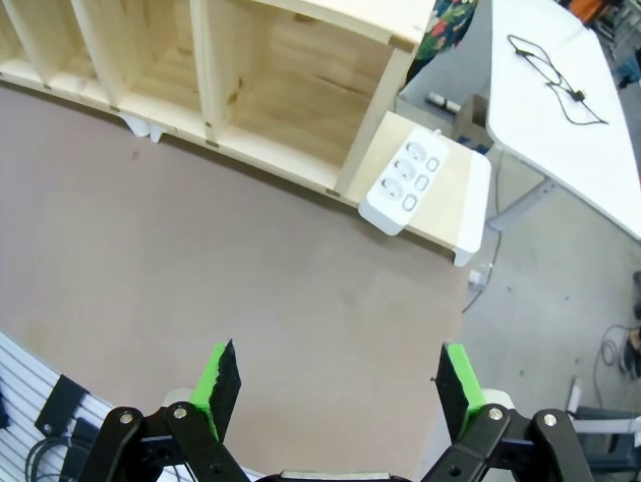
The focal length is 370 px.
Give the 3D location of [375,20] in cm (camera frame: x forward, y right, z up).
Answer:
(26.2, 4.5, 17.9)

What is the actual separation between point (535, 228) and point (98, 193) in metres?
1.986

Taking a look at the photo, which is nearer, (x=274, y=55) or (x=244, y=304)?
(x=244, y=304)

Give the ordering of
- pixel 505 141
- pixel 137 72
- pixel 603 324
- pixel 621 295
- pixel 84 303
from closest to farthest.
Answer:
pixel 84 303, pixel 137 72, pixel 505 141, pixel 603 324, pixel 621 295

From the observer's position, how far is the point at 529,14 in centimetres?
105.8

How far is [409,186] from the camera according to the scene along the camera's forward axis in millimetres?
508

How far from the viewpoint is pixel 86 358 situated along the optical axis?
43.1 centimetres

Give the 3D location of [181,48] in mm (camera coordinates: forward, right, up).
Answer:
(562, -246, 341)

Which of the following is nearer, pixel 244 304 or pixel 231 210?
pixel 244 304

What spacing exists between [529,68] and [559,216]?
1.306m

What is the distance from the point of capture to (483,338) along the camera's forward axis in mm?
1502

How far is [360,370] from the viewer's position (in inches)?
19.59

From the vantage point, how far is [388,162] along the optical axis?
0.564 meters

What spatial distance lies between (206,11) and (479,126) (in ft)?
5.649

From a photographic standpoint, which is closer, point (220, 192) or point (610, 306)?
point (220, 192)

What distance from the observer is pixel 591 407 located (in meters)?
1.470

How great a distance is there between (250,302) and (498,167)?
1.833 metres

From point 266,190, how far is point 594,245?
2.215 meters

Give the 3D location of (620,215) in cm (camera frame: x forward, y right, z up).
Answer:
(74.4, 79.0, 7.2)

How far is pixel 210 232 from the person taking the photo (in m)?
0.531

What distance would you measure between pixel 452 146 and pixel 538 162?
0.974 feet

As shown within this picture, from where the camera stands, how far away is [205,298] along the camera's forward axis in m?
0.496

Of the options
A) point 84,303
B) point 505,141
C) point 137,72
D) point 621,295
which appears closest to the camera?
point 84,303
